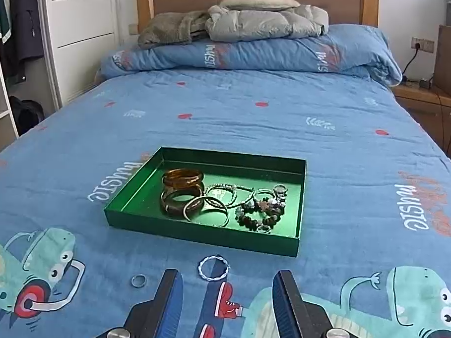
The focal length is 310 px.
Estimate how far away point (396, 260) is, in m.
0.379
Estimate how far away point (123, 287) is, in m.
0.379
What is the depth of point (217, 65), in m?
1.402
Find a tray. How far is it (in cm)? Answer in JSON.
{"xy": [201, 234], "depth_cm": 42.7}
